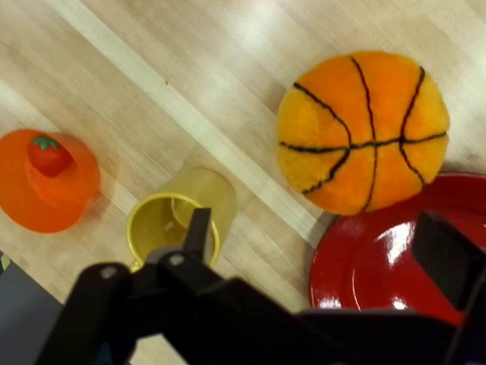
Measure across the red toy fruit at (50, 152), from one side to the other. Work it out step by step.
Physical size ≈ 4.0 cm
Edges: (35, 169), (60, 143)
Size in the image = √((60 - 35)² + (169 - 143)²) = 36 px
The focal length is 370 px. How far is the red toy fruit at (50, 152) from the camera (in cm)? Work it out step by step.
Distance from the camera = focal length × physical size / size in the image = 370 × 4.0 / 36 = 41.1 cm
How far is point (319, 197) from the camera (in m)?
0.310
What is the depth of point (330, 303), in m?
0.404
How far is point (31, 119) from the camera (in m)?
0.430
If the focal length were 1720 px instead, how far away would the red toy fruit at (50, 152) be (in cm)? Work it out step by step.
Distance from the camera = focal length × physical size / size in the image = 1720 × 4.0 / 36 = 191.1 cm
